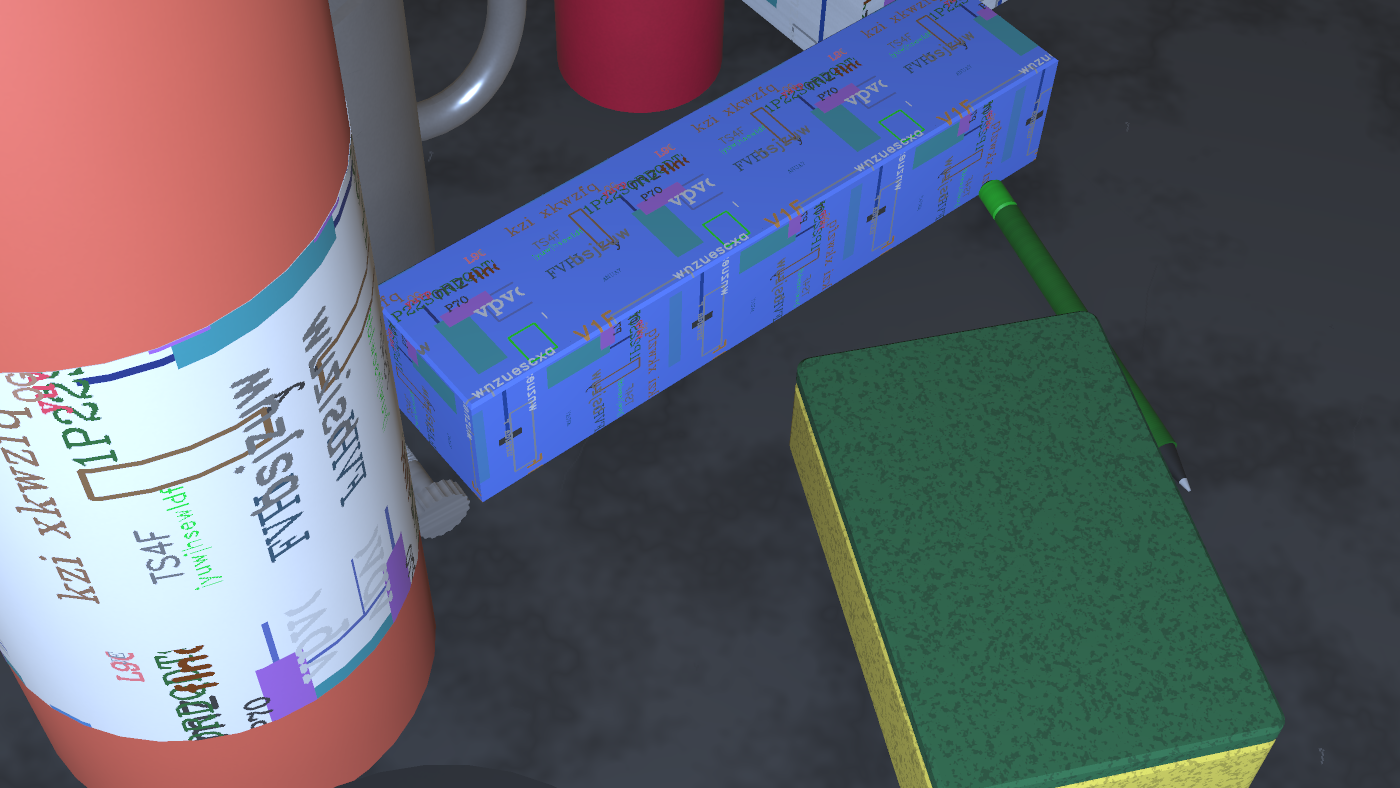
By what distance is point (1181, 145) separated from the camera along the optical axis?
0.526 meters

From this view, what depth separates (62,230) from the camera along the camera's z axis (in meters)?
0.252

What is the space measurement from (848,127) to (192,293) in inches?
9.25

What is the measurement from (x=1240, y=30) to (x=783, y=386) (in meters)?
0.193

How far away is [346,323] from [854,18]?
24.5cm

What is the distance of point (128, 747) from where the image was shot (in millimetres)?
368

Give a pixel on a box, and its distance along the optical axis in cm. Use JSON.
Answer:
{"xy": [706, 233], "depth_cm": 45.0}

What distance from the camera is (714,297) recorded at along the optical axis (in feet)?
1.493

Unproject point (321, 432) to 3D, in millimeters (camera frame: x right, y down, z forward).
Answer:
(-64, 6, 318)

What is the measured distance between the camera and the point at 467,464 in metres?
0.441

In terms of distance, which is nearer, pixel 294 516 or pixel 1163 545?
pixel 294 516

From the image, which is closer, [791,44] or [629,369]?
[629,369]

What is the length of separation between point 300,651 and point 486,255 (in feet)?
0.405

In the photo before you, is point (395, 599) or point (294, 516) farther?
point (395, 599)

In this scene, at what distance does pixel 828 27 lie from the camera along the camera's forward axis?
1.734 feet

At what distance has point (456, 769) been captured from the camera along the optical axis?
37.9 centimetres

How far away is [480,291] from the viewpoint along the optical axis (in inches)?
17.24

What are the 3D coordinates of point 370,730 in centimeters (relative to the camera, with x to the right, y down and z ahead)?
(-6.9, 7.0, 39.6)
